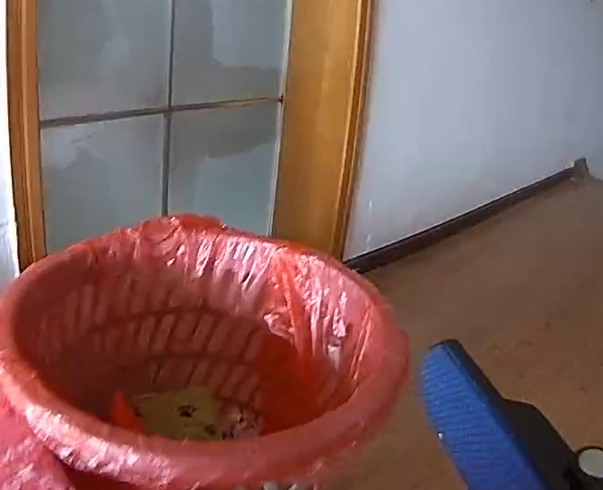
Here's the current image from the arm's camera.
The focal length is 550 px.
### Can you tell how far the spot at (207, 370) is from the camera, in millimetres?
About 533 mm.

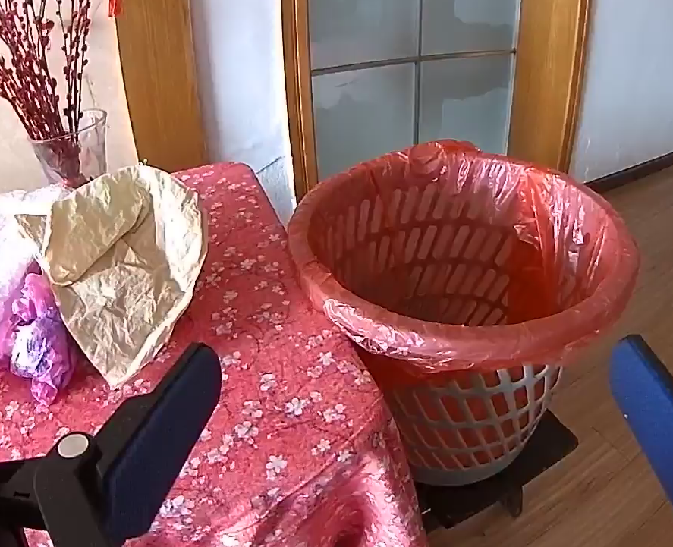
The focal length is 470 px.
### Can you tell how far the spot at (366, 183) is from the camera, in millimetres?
About 453 mm.

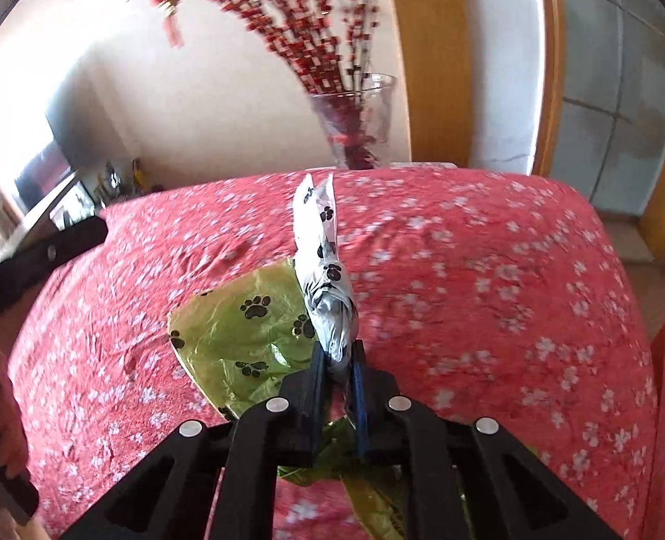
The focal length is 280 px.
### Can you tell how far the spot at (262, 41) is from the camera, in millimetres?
About 518 mm.

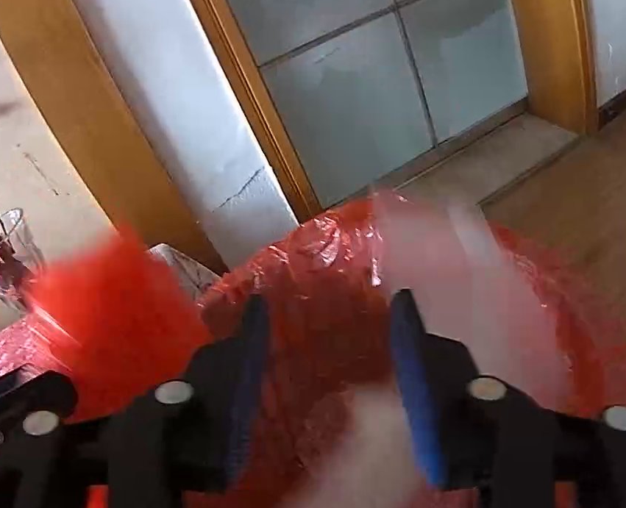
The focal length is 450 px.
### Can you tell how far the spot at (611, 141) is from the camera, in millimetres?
About 1231 mm.

